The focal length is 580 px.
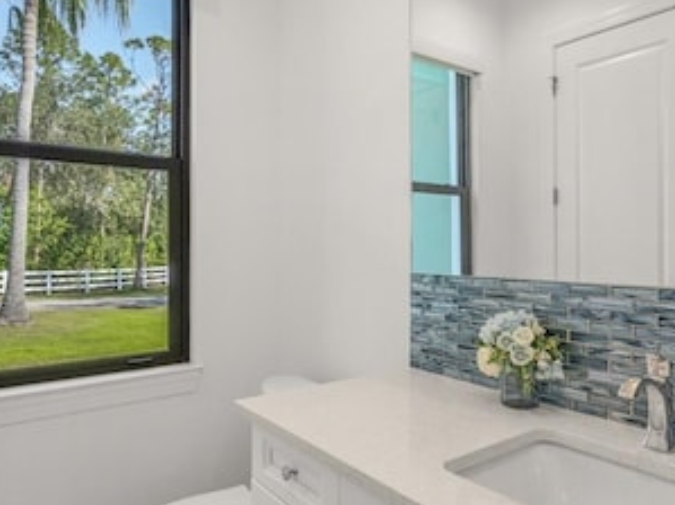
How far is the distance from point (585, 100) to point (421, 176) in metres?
0.60

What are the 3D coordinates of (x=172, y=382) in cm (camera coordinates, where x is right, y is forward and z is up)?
(-60, 227, -48)

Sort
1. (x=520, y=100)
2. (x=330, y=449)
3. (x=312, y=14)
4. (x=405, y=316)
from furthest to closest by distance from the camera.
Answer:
(x=312, y=14) → (x=405, y=316) → (x=520, y=100) → (x=330, y=449)

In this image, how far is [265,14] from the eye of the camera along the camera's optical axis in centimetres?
248

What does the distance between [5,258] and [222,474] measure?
1.12 meters

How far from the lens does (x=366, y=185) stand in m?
2.03

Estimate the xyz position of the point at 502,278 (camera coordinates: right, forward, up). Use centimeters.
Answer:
(45, 153, -7)

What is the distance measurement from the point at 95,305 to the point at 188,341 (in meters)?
0.35

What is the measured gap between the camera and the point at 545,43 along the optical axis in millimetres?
1383

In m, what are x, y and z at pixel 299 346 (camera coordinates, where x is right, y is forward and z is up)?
(-0.14, 2.39, -0.38)

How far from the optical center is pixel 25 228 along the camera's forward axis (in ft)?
6.87

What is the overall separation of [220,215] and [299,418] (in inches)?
46.9

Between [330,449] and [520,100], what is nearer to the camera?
[330,449]

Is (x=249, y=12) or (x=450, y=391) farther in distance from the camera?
(x=249, y=12)

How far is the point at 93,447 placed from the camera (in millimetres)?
2128

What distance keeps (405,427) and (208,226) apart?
52.3 inches

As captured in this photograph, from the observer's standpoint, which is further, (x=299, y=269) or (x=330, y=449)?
(x=299, y=269)

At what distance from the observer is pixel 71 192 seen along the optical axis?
217 centimetres

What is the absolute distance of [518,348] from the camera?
1.34m

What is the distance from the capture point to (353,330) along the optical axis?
2.10 m

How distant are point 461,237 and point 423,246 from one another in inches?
6.2

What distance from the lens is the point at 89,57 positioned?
2204 mm

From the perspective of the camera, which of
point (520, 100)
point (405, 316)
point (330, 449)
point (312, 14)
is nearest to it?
point (330, 449)
